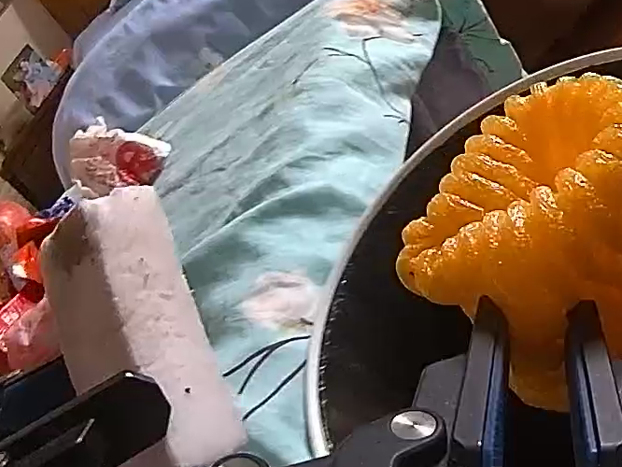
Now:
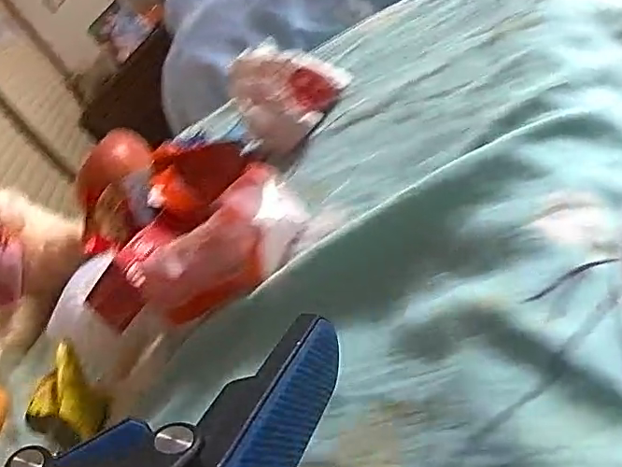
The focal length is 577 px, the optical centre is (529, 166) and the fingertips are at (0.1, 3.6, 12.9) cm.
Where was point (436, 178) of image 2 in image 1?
[188, 259]
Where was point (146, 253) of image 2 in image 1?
[11, 323]
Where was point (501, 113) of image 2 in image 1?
[248, 191]
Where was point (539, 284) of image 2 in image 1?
[232, 362]
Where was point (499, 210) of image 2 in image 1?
[226, 290]
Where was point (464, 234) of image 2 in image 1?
[203, 312]
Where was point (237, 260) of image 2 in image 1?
[62, 333]
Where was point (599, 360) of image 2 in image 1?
[269, 432]
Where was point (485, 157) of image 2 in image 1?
[220, 239]
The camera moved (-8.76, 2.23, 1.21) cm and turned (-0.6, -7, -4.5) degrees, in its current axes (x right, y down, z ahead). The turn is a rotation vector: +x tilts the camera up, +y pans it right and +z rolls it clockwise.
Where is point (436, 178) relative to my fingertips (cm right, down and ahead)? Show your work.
Match in image 1: (188, 259)
Lens distortion: too large to triangulate
Estimated depth: about 22.3 cm
Right of the camera = (x - centre x) * depth / focal length = (436 - 529) * 22.3 / 577 = -3.6 cm
Down from the camera = (y - centre y) * depth / focal length = (178 - 166) * 22.3 / 577 = 0.5 cm
Offset = (right, down, depth) - fingertips = (-3.6, 0.5, 22.3) - (0.1, 3.6, 12.9) = (-3.7, -3.1, 9.4) cm
Would the fingertips close on that exact spot? no
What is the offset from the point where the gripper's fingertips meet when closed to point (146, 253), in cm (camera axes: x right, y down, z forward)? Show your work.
Match in image 1: (11, 323)
Lens distortion: too large to triangulate
Estimated depth: about 27.5 cm
Right of the camera: about -22.0 cm
Down from the camera: about 5.0 cm
Offset = (right, down, depth) - fingertips = (-22.0, 5.0, 27.5) - (0.1, 3.6, 12.9) = (-22.1, 1.4, 14.6) cm
Would the fingertips close on that exact spot? no
